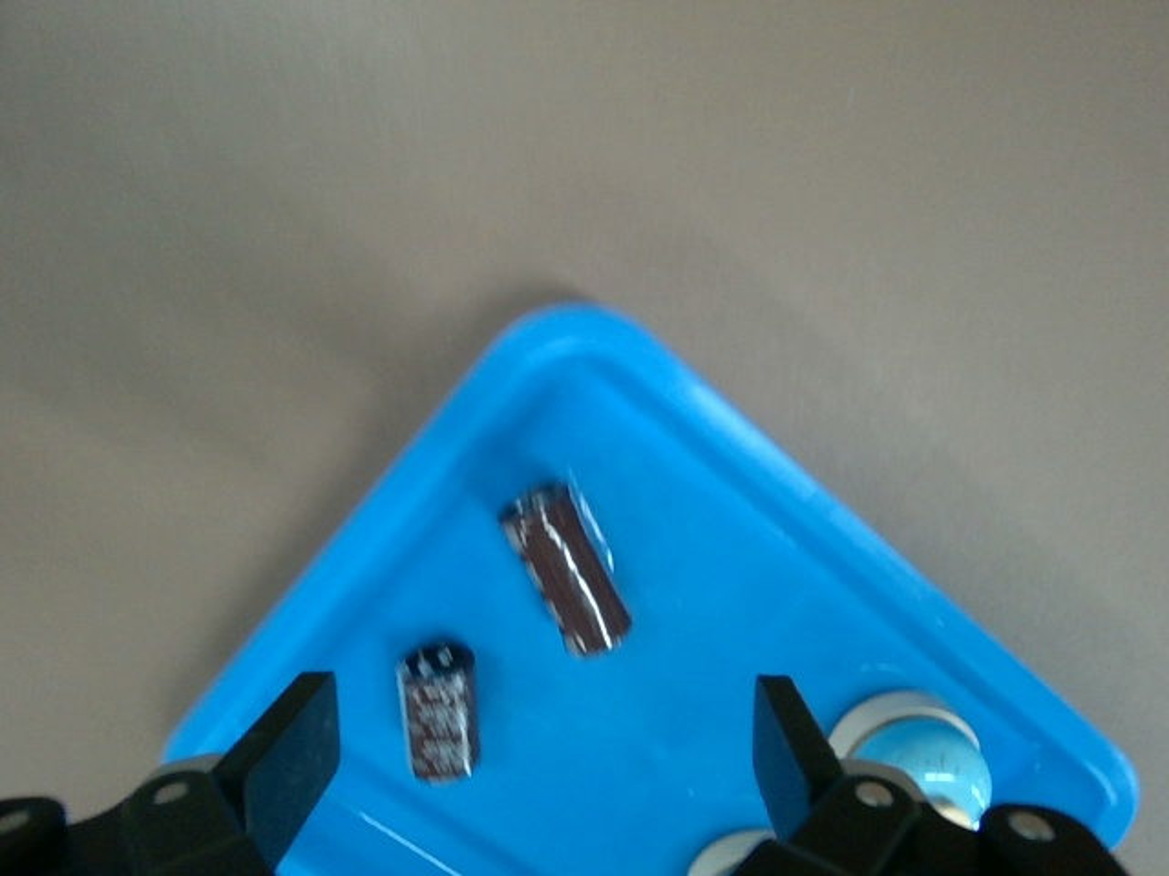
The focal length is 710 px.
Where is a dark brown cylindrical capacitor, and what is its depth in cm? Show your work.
Location: (554, 537)
Edge pixels: (530, 491), (614, 647)
Apparent size = √((614 - 530)² + (647 - 491)²) = 177 px
Real size ≈ 6.5 cm
Distance from the camera = focal length × real size / apparent size = 710 × 6.5 / 177 = 26.1 cm
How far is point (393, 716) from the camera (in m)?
0.298
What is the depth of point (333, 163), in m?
0.244
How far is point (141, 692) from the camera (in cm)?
29.4
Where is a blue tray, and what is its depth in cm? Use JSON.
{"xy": [749, 575], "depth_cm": 28.8}
